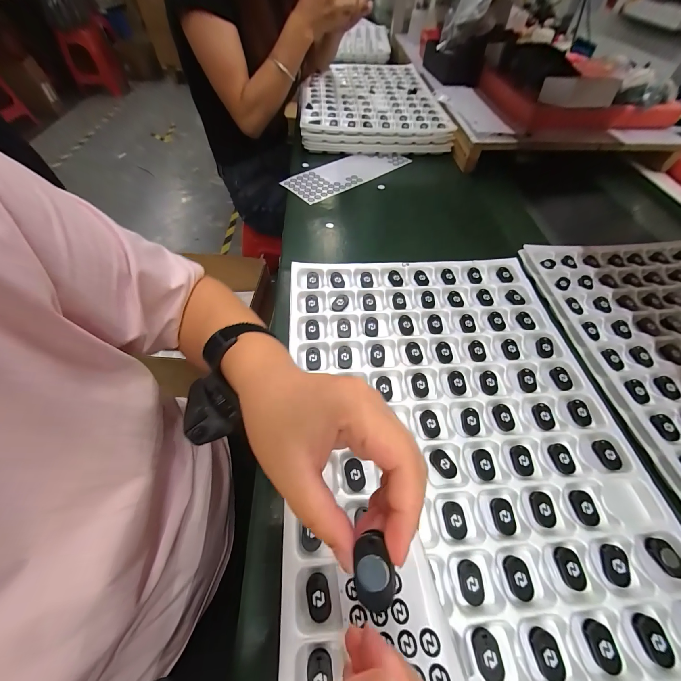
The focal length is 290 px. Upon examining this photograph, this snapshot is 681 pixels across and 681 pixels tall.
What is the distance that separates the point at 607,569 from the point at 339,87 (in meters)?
1.04

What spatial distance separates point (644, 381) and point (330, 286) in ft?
1.33

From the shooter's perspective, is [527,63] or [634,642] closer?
[634,642]

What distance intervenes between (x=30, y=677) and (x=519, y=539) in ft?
1.12

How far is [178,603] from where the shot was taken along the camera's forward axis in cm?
27.9

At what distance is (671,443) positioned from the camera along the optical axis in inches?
12.04

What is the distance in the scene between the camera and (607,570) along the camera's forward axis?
0.24 meters

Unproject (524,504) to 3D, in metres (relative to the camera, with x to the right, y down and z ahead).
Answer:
(0.176, 0.157, 0.274)

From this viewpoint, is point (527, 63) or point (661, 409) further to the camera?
point (527, 63)

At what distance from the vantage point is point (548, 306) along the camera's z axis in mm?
431

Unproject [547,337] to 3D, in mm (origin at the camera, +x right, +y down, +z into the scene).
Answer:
(269, -4, 373)

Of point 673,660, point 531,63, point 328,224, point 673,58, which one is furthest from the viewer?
point 673,58

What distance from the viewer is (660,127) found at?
24.99 inches

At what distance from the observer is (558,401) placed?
323mm

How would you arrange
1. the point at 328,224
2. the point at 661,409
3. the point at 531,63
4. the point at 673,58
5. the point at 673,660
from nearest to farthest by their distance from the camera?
1. the point at 673,660
2. the point at 661,409
3. the point at 328,224
4. the point at 531,63
5. the point at 673,58

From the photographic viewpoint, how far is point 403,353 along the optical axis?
1.208ft

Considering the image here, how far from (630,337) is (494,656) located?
15.56 inches

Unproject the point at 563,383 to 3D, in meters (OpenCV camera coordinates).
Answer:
(0.263, 0.051, 0.340)

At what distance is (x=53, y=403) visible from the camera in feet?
0.56

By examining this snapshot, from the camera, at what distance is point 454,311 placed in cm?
39.9

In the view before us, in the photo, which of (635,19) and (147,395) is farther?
(635,19)

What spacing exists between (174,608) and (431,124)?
2.950 ft
